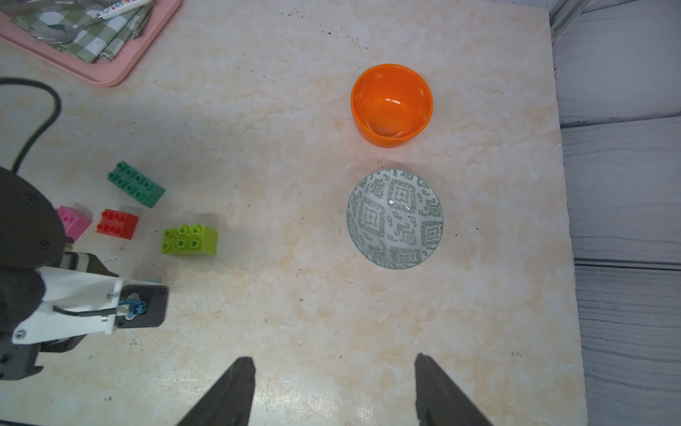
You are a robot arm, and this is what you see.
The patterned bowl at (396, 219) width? 0.12 m
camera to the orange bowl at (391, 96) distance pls 0.35 m
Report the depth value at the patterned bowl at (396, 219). 0.32 m
